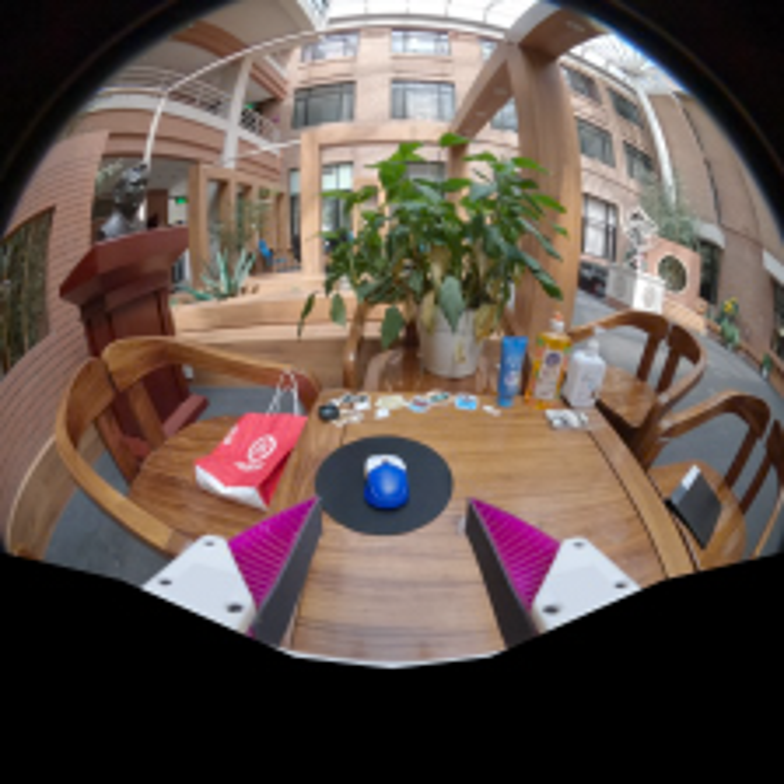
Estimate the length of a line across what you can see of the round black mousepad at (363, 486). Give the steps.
Physical size ≈ 20.6 cm
Opposite edges: (316, 486), (449, 486)
Size in the image = 449 − 316 = 133 px
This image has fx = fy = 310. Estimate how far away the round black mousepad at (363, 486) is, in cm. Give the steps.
Distance = focal length × physical size ÷ size in the image = 310 × 20.6 ÷ 133 = 48.0 cm
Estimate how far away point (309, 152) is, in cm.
335.2
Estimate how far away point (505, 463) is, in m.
0.50
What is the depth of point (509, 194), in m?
0.82
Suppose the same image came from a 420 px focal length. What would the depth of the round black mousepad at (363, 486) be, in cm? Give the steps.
Distance = focal length × physical size ÷ size in the image = 420 × 20.6 ÷ 133 = 65.1 cm
